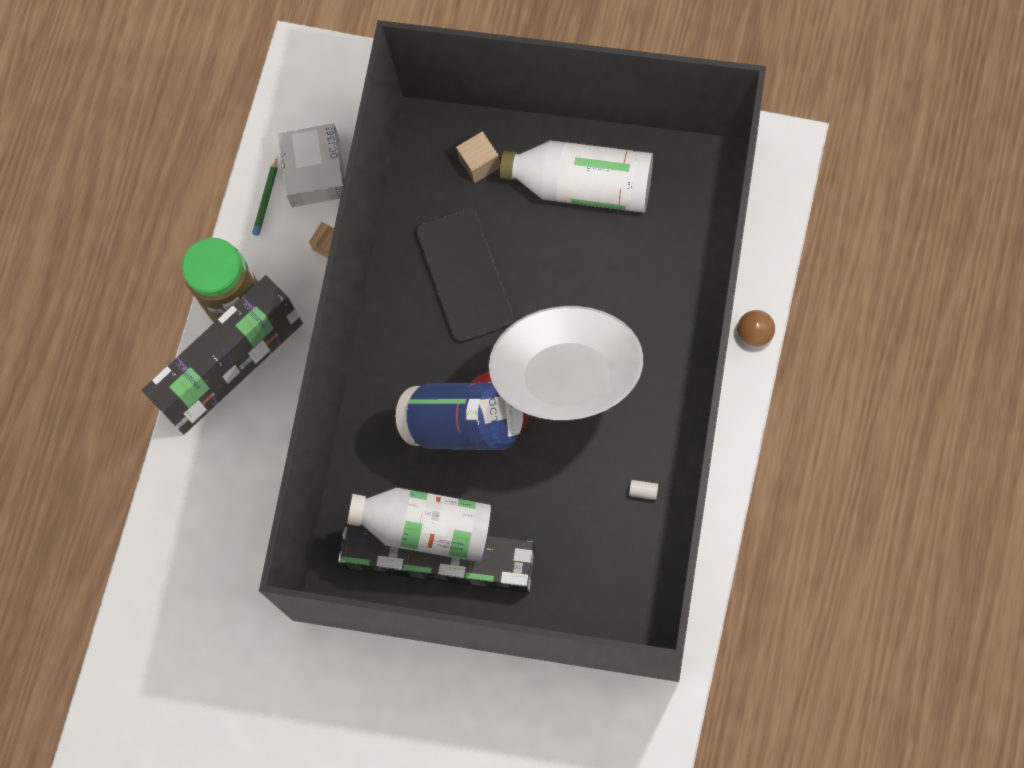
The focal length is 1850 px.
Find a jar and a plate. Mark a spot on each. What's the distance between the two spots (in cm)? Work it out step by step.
Jar: at (216, 275), depth ≈ 188.8 cm
Plate: at (566, 363), depth ≈ 184.0 cm
Difference in the image plane ≈ 36.7 cm
Depth difference = 188.8 − 184.0 = 4.8 cm
Total distance = √(difference in the image plane² + depth difference²) = √(36.7² + 4.8²) = 37.0 cm
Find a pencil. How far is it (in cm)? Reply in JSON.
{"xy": [265, 198], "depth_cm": 203.1}
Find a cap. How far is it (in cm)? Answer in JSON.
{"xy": [643, 489], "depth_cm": 189.4}
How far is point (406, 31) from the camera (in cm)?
190.3
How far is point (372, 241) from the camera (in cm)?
200.5
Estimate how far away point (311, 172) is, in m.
2.008
